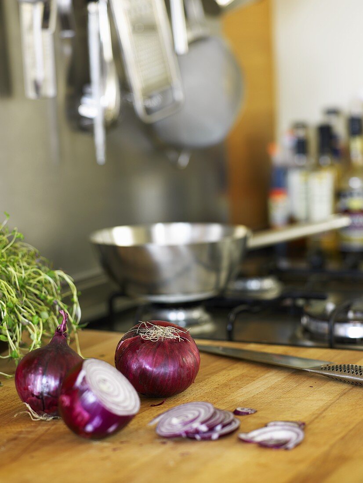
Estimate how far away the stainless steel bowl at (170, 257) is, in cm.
91.6
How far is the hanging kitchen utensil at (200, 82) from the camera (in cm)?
121.9
